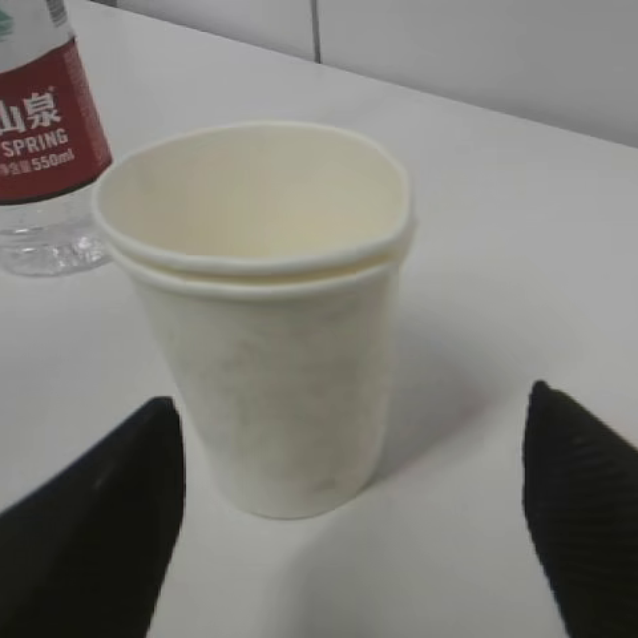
In the image, does the cup near <263, 332> appear up or down from the bottle near <19, 134>? -> down
if the gripper stays where it is, does the cup near <263, 332> have to go left to line up with it? Return a boolean. -> false
For the bottle near <19, 134>, the stationary target, which direction must the cup near <263, 332> be moved horizontally in the image? -> left
The cup near <263, 332> is fixed in place. Closer to the camera or farther from it: which way does the bottle near <19, 134> have to go to reach it? -> closer
